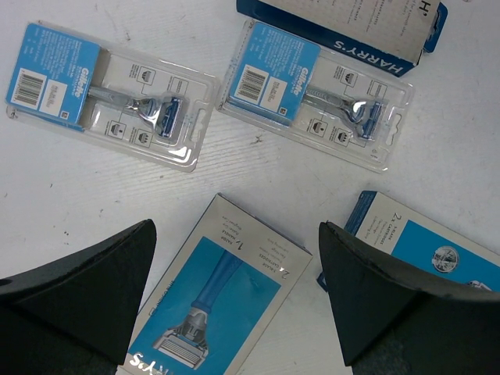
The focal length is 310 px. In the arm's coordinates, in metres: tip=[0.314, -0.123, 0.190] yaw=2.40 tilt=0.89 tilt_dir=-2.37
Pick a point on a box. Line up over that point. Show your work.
Box: pixel (235, 269)
Spot straight below the gripper: (234, 209)
Error right in the image ≈ 0.002 m
Error up in the image ≈ -0.057 m
Image right, in the arm's axes = (cos(yaw), sin(yaw)) = (cos(2.40), sin(2.40)) = (-0.737, 0.675)
Image up, in the arm's axes = (-sin(yaw), cos(yaw)) = (-0.675, -0.737)
Move = error right × image right + error up × image up = 0.002 × (-0.737, 0.675) + (-0.057) × (-0.675, -0.737) = (0.037, 0.043) m
Goal = tip + move = (0.314, -0.123) + (0.037, 0.043) = (0.351, -0.080) m
Length of the move = √(0.037² + 0.043²) = 0.057 m
Lined up before moving (within 0.02 m)? 0.057 ≥ 0.02, so no
